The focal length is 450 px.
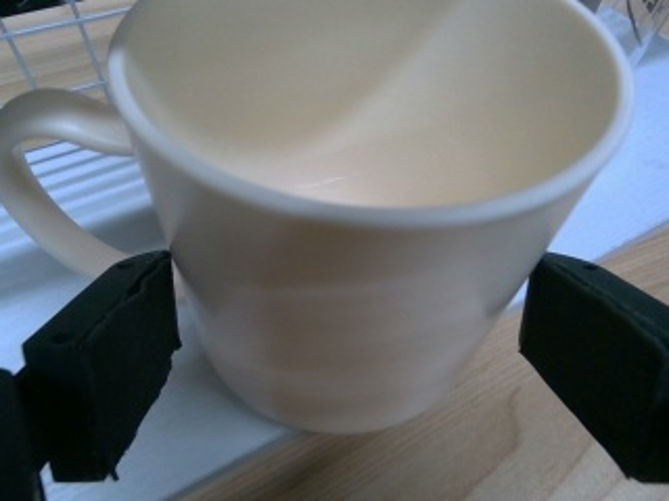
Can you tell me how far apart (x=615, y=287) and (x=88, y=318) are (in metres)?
0.084

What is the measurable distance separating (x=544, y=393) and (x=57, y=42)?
0.308 metres

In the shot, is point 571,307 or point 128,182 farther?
point 128,182

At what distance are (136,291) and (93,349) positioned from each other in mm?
16

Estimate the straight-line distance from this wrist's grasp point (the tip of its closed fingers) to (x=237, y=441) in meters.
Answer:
0.056

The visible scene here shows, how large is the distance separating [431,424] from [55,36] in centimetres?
29.6

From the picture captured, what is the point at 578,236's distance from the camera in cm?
17.3

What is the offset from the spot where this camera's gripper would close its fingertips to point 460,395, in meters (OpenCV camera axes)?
(0.038, 0.041, 0.037)

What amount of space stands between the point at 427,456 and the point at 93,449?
10.4 cm

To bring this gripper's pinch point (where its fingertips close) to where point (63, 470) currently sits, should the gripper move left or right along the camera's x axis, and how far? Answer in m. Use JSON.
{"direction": "left", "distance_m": 0.043}

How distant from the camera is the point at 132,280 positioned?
0.246ft

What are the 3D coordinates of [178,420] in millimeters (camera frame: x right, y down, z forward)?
(-44, 48, 125)

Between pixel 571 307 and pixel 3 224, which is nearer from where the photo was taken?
pixel 571 307

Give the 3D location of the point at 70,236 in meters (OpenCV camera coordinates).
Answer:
(-0.059, -0.003, 0.096)

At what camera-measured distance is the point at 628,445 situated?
0.228 ft

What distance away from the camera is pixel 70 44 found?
0.844 feet

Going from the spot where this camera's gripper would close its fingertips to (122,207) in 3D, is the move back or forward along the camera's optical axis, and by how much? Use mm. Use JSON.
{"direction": "forward", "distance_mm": 54}

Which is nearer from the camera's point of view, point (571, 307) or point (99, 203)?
point (571, 307)

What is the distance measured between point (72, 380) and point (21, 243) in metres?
0.124

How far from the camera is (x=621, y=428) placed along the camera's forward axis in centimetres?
7.0

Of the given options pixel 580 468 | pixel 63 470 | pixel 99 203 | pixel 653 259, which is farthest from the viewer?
pixel 653 259

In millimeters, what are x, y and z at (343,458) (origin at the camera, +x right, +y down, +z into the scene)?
(3, 62, 136)

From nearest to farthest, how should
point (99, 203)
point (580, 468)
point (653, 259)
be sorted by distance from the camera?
point (580, 468)
point (99, 203)
point (653, 259)

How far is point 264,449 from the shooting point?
12.5cm

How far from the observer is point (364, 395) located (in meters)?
0.105

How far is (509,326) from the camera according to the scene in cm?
16.6

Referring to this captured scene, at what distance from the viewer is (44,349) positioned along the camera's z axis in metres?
0.058
